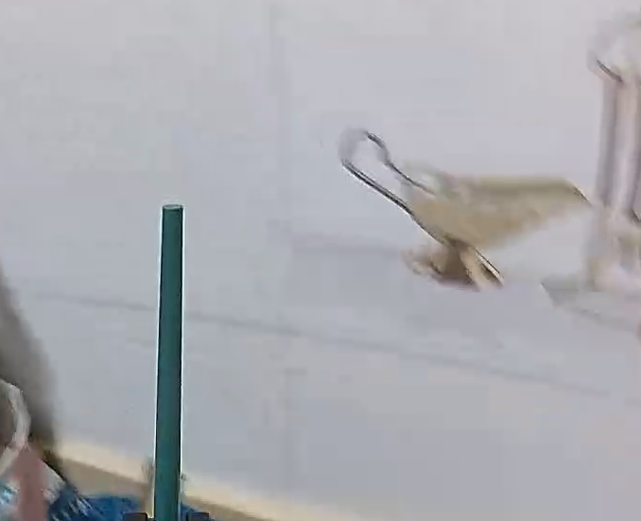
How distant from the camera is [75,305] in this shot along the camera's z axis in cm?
41.6

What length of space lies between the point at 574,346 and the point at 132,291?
11.57 inches

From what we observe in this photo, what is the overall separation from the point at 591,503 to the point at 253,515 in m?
0.26

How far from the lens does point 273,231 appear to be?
1.150 ft

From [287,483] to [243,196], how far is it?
0.725 ft

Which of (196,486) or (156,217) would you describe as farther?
(196,486)

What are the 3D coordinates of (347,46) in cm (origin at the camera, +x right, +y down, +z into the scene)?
(2.0, -11.3, 29.7)

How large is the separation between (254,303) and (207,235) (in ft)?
0.17

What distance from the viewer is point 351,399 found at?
0.38m

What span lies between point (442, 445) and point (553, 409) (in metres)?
0.08

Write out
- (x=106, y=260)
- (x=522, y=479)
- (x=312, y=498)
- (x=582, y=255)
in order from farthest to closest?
(x=312, y=498)
(x=106, y=260)
(x=522, y=479)
(x=582, y=255)

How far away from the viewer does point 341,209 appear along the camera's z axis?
33.3 cm

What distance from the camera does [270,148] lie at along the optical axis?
0.33 m

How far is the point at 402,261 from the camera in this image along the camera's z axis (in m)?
0.34

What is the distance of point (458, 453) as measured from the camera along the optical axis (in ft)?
1.21

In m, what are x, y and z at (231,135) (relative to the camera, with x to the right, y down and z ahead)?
(-0.049, -0.073, 0.333)

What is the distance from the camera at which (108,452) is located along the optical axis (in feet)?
1.54

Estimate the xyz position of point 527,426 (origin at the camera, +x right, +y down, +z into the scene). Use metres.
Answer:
(0.136, 0.096, 0.347)

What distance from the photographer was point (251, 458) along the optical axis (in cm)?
42.3

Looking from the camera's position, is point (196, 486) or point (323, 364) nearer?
point (323, 364)

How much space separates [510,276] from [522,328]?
32 mm

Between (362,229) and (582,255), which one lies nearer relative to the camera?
(582,255)

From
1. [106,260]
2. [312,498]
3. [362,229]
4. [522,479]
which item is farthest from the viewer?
[312,498]
